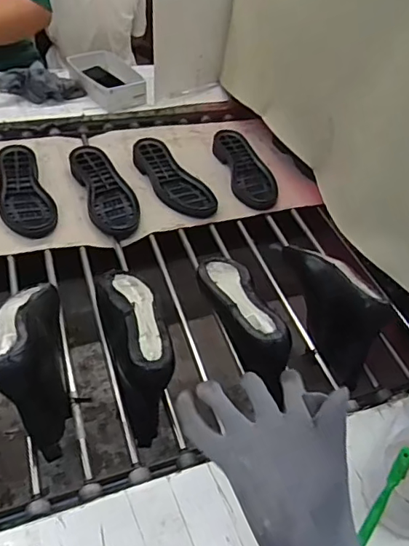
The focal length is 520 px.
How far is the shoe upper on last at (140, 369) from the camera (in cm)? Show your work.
Endpoints: (104, 273), (151, 445)
Physical size ~ 24.6 cm
Size in the image = sqrt((151 - 104)**2 + (445 - 273)**2) = 178 px
Distance = focal length * physical size / size in the image = 520 * 24.6 / 178 = 71.9 cm
